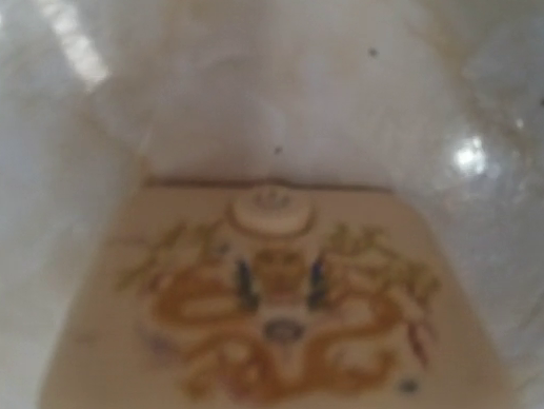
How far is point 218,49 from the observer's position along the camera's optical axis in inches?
3.46

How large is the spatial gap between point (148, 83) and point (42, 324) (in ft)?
0.202

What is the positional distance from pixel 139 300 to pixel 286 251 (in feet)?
0.075

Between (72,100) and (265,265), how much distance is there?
46mm

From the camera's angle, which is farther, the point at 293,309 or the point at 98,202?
the point at 98,202

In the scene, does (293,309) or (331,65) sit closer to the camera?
(293,309)

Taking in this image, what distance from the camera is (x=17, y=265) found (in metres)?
0.106

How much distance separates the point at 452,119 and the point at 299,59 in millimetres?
31

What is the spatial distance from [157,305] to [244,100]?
40mm

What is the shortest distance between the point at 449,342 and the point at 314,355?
0.017 metres

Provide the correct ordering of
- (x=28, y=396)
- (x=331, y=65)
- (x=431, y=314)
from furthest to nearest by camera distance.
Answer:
(x=28, y=396)
(x=331, y=65)
(x=431, y=314)

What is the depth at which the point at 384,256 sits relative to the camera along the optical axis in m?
0.080

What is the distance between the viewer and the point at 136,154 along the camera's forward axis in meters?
0.096

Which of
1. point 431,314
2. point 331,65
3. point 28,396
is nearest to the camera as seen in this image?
point 431,314

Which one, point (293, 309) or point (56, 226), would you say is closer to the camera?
point (293, 309)

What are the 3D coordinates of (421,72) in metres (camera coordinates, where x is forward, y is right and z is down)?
(0.091, 0.026, -0.023)

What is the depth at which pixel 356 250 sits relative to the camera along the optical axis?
0.267ft

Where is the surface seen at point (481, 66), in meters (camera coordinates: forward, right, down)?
(0.091, 0.038, -0.025)

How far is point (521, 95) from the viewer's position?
3.70 inches

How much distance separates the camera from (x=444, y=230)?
0.352 feet

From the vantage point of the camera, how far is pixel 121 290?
2.86 inches

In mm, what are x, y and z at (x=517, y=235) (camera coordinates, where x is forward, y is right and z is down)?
(109, 53, 7)

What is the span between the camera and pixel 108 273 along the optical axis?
3.02 inches
